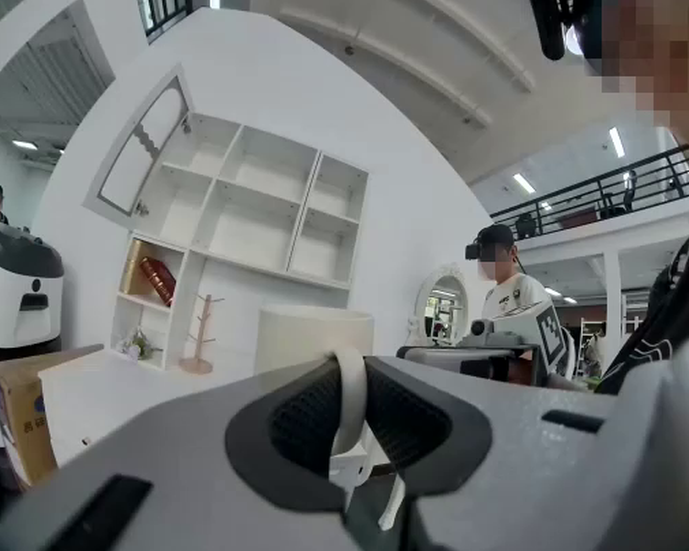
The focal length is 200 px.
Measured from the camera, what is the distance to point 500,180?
13.353ft

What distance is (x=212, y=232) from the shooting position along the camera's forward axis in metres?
0.896

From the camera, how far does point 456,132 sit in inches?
151.10

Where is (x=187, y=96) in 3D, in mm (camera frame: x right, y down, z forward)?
(-702, -777, 582)

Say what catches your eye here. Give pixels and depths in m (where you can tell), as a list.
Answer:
- open shelf (250,207): 0.998 m
- cup (309,338)

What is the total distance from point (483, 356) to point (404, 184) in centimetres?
145.7

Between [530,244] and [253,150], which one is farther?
[530,244]

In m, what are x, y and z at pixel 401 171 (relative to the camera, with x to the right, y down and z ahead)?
(0.425, -0.771, 1.379)

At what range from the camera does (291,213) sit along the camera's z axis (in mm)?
984

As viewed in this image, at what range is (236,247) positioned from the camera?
38.19 inches

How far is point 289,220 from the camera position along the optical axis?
1072 mm

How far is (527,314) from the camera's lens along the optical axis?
171 mm

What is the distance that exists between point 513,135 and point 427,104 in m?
2.060

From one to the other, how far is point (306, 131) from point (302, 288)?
0.994 m

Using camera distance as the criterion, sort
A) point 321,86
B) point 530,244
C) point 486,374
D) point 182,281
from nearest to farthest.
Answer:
point 486,374, point 182,281, point 321,86, point 530,244

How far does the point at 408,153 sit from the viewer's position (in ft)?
4.683

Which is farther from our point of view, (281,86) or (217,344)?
(281,86)

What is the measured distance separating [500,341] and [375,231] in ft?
3.666
